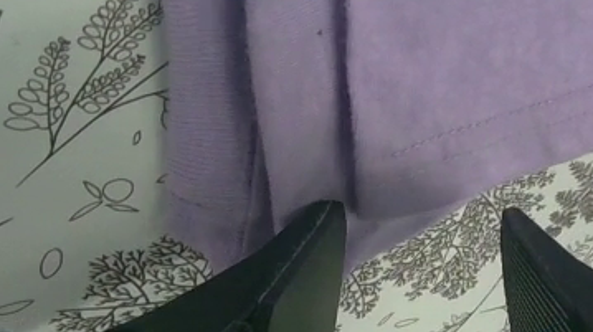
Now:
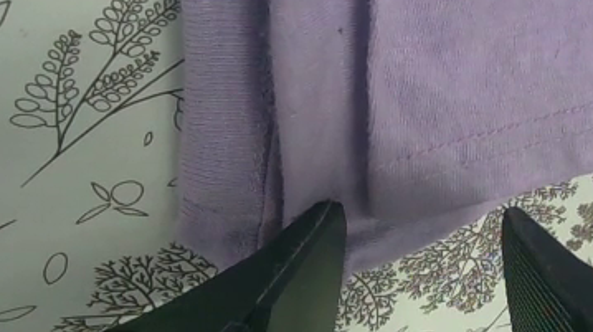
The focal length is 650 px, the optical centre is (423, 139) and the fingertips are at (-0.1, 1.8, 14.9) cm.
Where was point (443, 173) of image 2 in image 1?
[426, 169]
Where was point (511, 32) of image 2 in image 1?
[483, 29]
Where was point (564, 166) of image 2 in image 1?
[540, 156]
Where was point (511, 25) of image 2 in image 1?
[483, 23]
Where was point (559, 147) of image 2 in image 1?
[534, 139]
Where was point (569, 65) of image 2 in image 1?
[541, 59]
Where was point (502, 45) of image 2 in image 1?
[476, 42]
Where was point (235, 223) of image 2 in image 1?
[221, 217]
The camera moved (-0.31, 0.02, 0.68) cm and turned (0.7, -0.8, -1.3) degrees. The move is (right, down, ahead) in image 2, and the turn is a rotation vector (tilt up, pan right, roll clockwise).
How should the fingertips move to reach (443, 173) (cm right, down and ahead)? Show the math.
Same point in image 1: (426, 169)
Lens distortion: small
Corrected for the turn = (426, 169) rotated by (-0.7, 0.8, 1.3) degrees = (434, 177)
Shift in x = 434 − 443 = -9 px, too small to triangulate
Depth ≈ 14.5 cm
Right of the camera = (x − centre x) × depth / focal length = (443 − 423) × 14.5 / 650 = 0.4 cm
Down from the camera = (y − centre y) × depth / focal length = (173 − 139) × 14.5 / 650 = 0.8 cm
Offset = (right, down, depth) − fingertips = (0.4, 0.8, 14.5) − (-0.1, 1.8, 14.9) = (0.5, -1.0, -0.4) cm
Between the fingers? maybe
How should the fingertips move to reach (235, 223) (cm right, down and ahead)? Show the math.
Same point in image 1: (221, 217)
Lens distortion: small
Corrected for the turn = (221, 217) rotated by (-0.7, 0.8, 1.3) degrees = (229, 220)
Shift in x = 229 − 235 = -6 px, too small to triangulate
Depth ≈ 13.4 cm
Right of the camera = (x − centre x) × depth / focal length = (235 − 423) × 13.4 / 650 = -3.9 cm
Down from the camera = (y − centre y) × depth / focal length = (223 − 139) × 13.4 / 650 = 1.7 cm
Offset = (right, down, depth) − fingertips = (-3.9, 1.7, 13.4) − (-0.1, 1.8, 14.9) = (-3.8, -0.1, -1.5) cm
Between the fingers? maybe
